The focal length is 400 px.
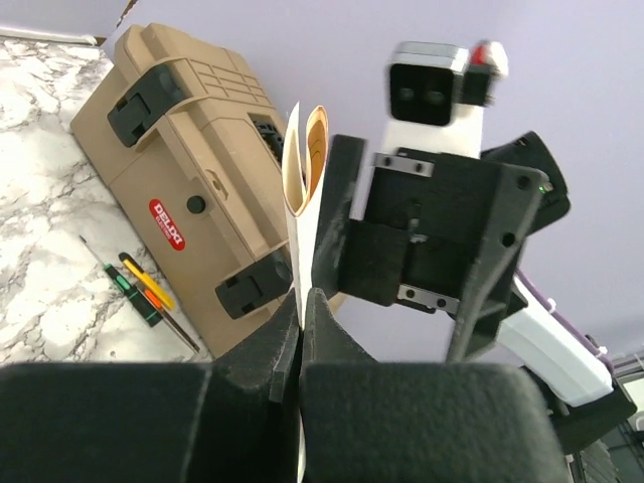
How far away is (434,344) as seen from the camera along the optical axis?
833mm

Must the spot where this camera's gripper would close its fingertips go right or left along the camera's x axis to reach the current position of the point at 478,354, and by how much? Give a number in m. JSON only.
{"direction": "right", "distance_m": 0.090}

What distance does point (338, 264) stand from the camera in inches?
9.84

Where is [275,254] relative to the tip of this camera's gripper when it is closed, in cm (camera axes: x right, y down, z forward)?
(-5.3, -1.0, 32.5)

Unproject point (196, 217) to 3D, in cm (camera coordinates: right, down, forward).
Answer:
(-16.9, -3.7, 51.6)

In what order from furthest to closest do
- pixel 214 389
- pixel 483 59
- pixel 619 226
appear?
pixel 619 226 → pixel 483 59 → pixel 214 389

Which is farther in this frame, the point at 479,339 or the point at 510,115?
the point at 510,115

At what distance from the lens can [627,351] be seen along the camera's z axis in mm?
729

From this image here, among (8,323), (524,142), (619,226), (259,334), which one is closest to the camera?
(259,334)

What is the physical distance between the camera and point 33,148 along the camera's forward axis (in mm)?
504

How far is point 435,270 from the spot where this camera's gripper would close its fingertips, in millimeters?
129

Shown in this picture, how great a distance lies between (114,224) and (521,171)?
1.733 feet

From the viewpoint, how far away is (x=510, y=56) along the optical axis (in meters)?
0.601

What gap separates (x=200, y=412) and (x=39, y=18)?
0.801 meters

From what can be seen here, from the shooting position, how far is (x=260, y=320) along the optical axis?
0.512m

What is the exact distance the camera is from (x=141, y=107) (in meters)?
0.474

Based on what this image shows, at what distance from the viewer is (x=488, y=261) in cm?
19.7

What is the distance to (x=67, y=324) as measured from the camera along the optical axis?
17.12 inches

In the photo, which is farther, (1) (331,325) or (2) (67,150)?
(2) (67,150)

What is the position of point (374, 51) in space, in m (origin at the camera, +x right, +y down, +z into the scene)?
(0.081, -0.321, 0.647)

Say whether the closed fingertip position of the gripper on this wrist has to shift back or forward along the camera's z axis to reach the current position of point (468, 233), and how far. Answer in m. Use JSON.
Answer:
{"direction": "forward", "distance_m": 0.083}

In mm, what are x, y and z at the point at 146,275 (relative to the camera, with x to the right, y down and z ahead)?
(-249, 40, 545)

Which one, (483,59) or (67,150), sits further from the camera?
(67,150)

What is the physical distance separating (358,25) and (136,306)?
21.53 inches

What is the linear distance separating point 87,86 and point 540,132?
29.16 inches

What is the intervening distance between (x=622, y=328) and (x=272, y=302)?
0.658m

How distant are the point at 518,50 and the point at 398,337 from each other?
0.572 meters
